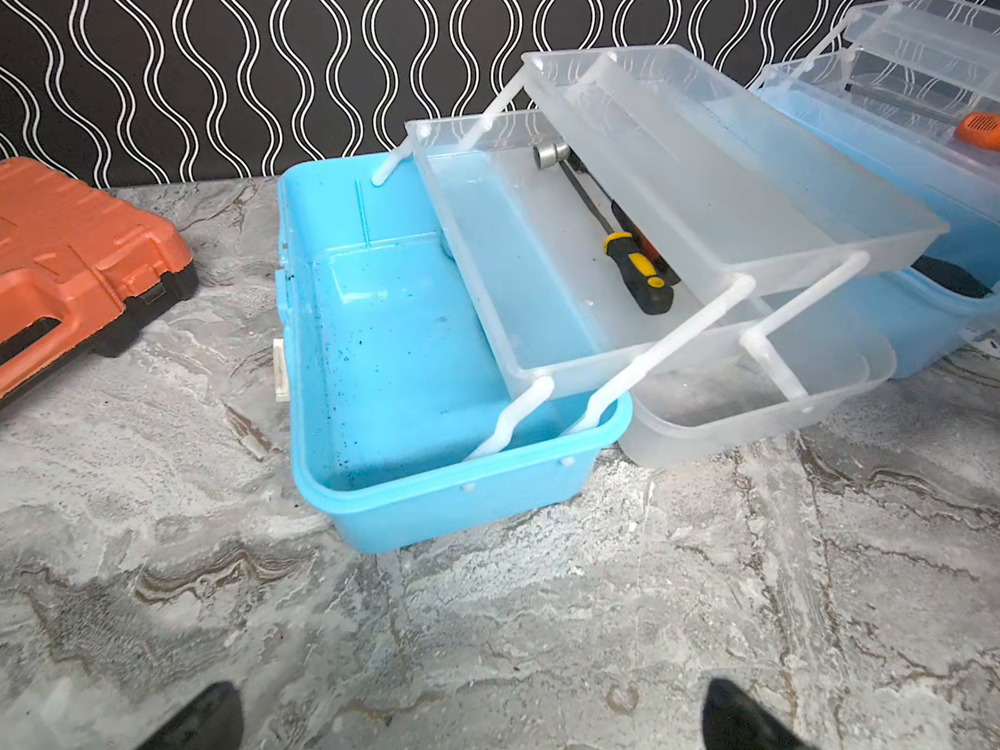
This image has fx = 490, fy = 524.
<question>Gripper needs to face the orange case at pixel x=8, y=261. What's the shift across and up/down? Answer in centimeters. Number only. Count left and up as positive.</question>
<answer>(+29.5, +1.1)</answer>
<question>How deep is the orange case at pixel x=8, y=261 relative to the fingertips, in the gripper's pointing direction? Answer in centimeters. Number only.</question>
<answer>24.4</answer>
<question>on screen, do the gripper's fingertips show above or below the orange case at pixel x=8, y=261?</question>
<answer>below</answer>
